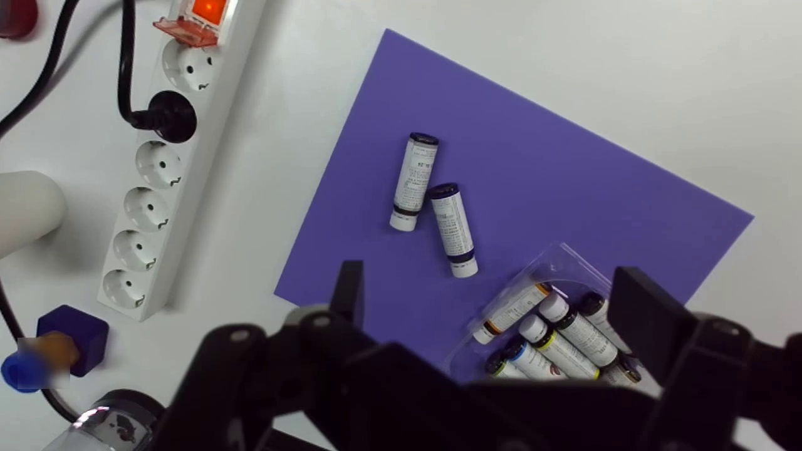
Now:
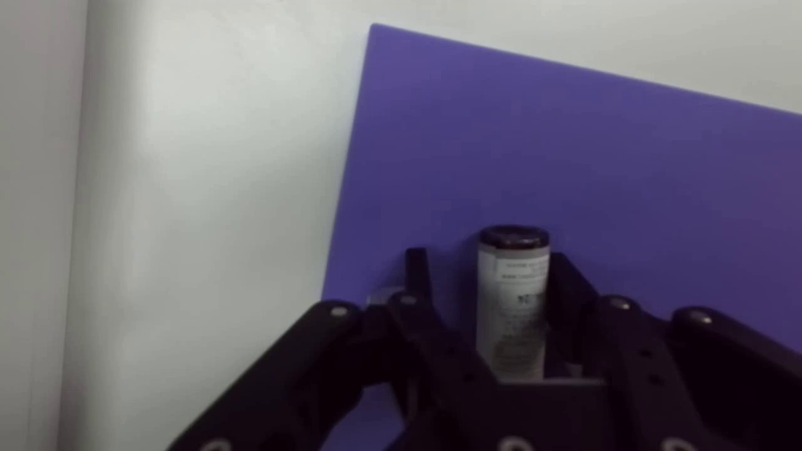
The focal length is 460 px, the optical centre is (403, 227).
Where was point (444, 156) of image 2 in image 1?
[404, 94]
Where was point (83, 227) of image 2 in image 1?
[242, 84]
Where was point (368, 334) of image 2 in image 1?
on the gripper
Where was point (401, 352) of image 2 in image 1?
on the gripper
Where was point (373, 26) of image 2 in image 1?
[386, 30]
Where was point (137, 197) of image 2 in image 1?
[268, 77]
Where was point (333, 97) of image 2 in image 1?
[362, 55]
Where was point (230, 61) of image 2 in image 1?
[322, 27]
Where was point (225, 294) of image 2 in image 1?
[295, 131]
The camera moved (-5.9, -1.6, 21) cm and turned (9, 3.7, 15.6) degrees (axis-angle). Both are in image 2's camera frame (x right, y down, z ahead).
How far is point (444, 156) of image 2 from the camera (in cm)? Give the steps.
Same point in image 1: (404, 94)
Lens distortion: small
Without the rotation = (404, 94) rotated by (-9, -3.7, -15.6) degrees = (350, 177)
Parallax in x = 350 − 444 = -94 px
Pixels from centre = 350 − 403 = -53 px
Depth = (focal length × move right − pixels from centre × move ahead) / parallax = (460 × (-5.9) − (-53) × 21) / (-94) = (-2714 − (-1113)) / (-94) = -1601 / (-94) = 17.0 cm
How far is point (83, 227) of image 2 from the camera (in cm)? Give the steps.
Same point in image 1: (242, 84)
Lens distortion: small
Without the rotation = (242, 84) rotated by (-9, -3.7, -15.6) degrees = (190, 208)
Parallax in x = 190 − 83 = 107 px
Pixels from centre = 190 − 403 = -213 px
Depth = (focal length × move right − pixels from centre × move ahead) / parallax = (460 × (-5.9) − (-213) × 21) / 107 = (-2714 − (-4473)) / 107 = 1759 / 107 = 16.4 cm
